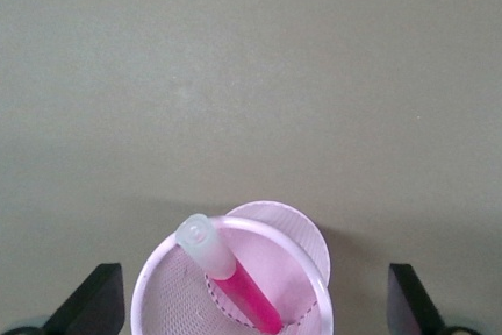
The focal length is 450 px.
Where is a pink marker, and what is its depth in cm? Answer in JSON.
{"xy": [196, 234], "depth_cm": 18.5}
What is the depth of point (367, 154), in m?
0.285
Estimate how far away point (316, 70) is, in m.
0.293
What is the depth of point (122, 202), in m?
0.304
